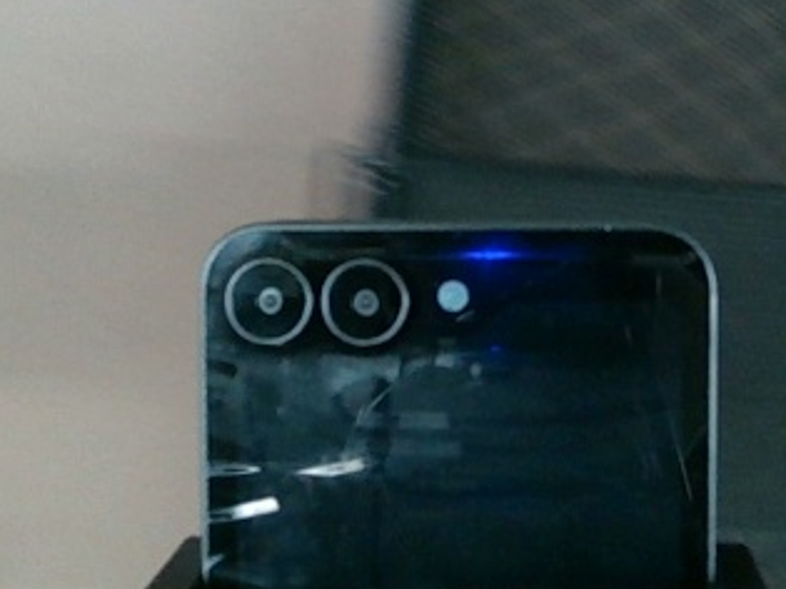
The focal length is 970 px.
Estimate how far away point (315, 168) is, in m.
0.407
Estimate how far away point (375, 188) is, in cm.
27.2
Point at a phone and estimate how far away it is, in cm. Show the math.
Pixel: (462, 418)
Edges: (205, 511), (709, 511)
Size in pixels = 709 - 205 = 504 px
True size ≈ 7.2 cm
Distance from the camera = focal length × true size / size in pixels = 970 × 7.2 / 504 = 13.9 cm
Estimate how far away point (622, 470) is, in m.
0.136
